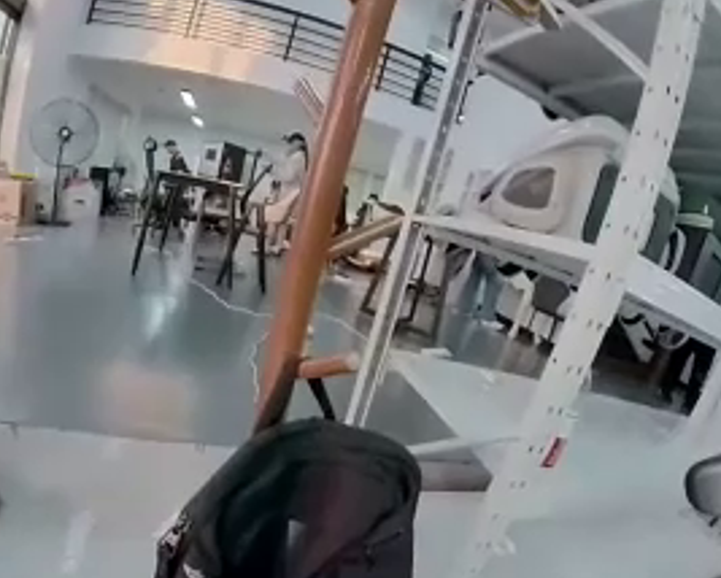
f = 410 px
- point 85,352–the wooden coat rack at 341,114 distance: 155 cm
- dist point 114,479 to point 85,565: 25 cm
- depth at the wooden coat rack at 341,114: 32 cm
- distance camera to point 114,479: 94 cm
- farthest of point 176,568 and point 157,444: point 157,444
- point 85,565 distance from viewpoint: 76 cm
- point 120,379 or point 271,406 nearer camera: point 271,406
